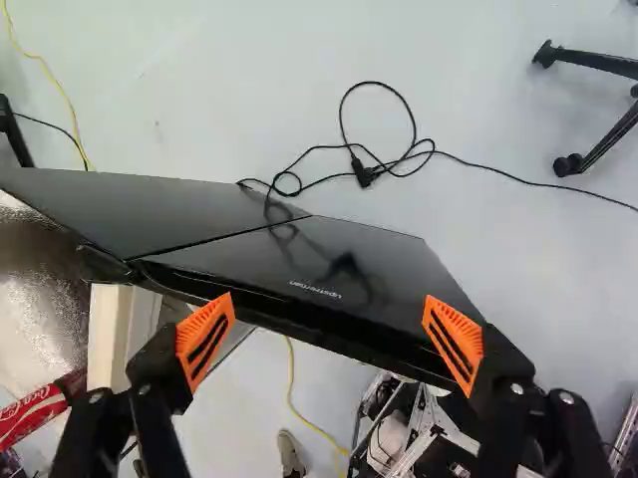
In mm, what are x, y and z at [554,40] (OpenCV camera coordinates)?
(756, -698, 751)

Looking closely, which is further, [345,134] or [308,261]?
[345,134]

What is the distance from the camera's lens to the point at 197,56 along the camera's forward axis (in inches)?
41.81

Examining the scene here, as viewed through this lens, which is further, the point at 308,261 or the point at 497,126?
the point at 497,126

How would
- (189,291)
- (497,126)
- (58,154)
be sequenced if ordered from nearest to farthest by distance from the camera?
(189,291) < (497,126) < (58,154)

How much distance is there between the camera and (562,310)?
0.90 metres

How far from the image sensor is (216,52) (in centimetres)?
103.8

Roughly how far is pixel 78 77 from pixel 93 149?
396mm

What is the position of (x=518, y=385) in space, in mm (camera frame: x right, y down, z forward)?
(87, 63, 107)

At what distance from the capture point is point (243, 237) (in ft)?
1.61

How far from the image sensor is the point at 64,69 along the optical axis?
1.26m

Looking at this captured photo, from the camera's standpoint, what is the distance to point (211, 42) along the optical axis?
3.391 feet

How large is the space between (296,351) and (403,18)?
1489mm

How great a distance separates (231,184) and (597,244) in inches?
56.30

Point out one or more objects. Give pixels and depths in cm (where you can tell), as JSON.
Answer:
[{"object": "red can", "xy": [35, 412]}, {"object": "swung-open door", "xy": [329, 263], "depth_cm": 42.2}, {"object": "black cable", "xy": [399, 160]}]

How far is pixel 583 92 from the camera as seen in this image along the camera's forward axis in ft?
2.49

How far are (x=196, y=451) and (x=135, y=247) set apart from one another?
196.5cm

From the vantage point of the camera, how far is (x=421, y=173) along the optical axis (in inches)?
36.73
